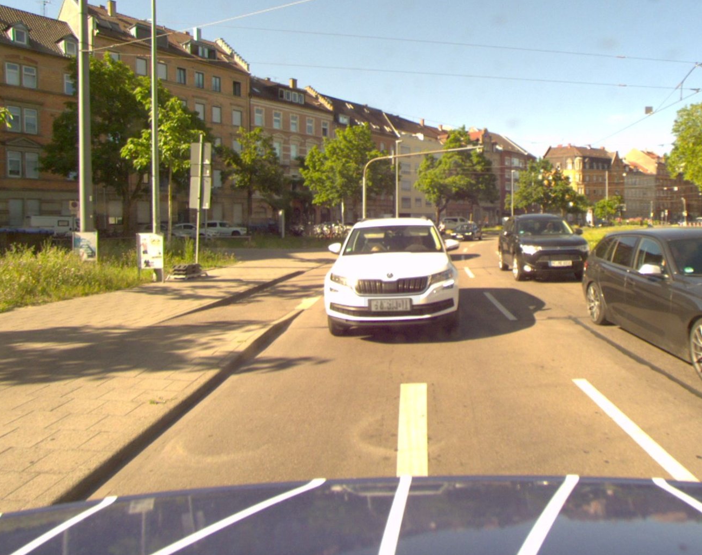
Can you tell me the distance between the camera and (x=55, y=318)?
899cm

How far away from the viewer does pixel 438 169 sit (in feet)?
184

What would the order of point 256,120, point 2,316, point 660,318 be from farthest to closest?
point 256,120 > point 2,316 > point 660,318

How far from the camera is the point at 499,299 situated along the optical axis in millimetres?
10194

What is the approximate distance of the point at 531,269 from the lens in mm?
11092

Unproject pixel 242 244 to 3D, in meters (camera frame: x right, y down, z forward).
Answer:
(-6.70, -2.27, 33.00)

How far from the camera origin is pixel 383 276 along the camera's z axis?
6.55 meters

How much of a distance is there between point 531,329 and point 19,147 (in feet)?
153

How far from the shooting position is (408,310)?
639 centimetres

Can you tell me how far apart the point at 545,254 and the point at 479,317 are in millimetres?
3537

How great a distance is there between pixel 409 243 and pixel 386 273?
59.7 inches

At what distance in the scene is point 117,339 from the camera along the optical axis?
7.66 m

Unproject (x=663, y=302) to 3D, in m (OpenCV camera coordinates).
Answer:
(3.27, 0.26, 4.78)

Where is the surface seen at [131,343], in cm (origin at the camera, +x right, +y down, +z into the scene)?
(-298, 87, 744)

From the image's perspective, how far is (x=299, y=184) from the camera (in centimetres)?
6246

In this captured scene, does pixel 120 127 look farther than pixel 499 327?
Yes

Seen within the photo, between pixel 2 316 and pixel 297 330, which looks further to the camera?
pixel 2 316

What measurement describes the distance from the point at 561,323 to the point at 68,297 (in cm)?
945

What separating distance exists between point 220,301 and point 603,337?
7794mm

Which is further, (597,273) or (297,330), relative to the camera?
(297,330)

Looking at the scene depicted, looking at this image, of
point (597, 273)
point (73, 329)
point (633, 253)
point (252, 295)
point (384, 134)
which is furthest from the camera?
point (384, 134)

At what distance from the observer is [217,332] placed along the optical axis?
8062mm

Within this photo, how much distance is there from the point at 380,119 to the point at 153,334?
72.6 metres
